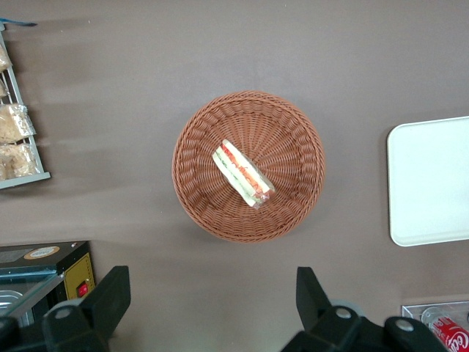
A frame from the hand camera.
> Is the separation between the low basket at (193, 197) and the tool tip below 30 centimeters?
No
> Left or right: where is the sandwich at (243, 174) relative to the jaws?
Right
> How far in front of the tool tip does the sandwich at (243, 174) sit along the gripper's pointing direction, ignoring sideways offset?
34.4 centimeters
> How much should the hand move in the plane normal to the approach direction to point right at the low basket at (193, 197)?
Left by 7.3 centimeters; down by 5.2 centimeters
